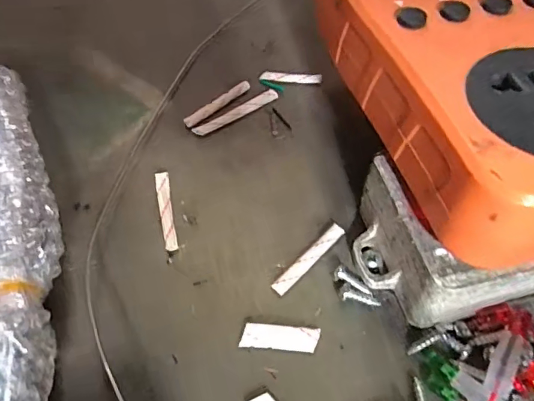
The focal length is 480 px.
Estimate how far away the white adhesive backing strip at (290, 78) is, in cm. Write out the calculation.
Edge pixels: (259, 76), (322, 79)
True span ≈ 2.9 cm
Apparent span = √((322 - 259)² + (79 - 76)²) = 63 px
Depth = focal length · true span / apparent span = 480 · 2.9 / 63 = 22.1 cm
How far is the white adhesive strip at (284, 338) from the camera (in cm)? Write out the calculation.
Edge pixels: (241, 335), (318, 341)
True span ≈ 2.4 cm
Apparent span = √((318 - 241)² + (341 - 335)²) = 77 px
Depth = focal length · true span / apparent span = 480 · 2.4 / 77 = 15.0 cm
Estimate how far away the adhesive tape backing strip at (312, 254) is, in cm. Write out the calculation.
Edge pixels: (275, 292), (341, 227)
True span ≈ 3.2 cm
Apparent span = √((341 - 275)² + (292 - 227)²) = 93 px
Depth = focal length · true span / apparent span = 480 · 3.2 / 93 = 16.5 cm
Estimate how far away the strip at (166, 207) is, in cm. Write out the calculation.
Edge pixels: (160, 172), (171, 252)
True span ≈ 3.0 cm
Apparent span = √((171 - 160)² + (252 - 172)²) = 81 px
Depth = focal length · true span / apparent span = 480 · 3.0 / 81 = 17.8 cm
